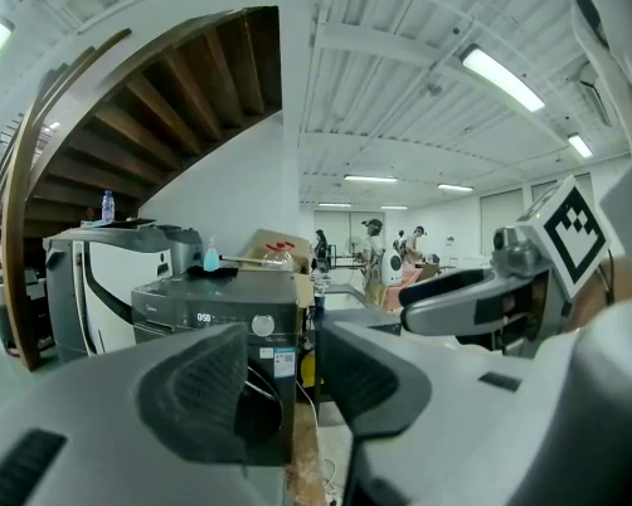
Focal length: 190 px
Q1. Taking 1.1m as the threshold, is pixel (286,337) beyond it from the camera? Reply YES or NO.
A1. NO

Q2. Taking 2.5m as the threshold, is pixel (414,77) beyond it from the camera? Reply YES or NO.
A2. NO

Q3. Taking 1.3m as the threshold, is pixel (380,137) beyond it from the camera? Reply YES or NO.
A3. YES

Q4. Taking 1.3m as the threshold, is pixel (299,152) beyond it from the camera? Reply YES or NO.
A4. YES

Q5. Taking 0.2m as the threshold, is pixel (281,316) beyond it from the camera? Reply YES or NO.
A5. YES

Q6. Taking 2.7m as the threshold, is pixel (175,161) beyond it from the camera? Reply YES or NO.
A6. NO

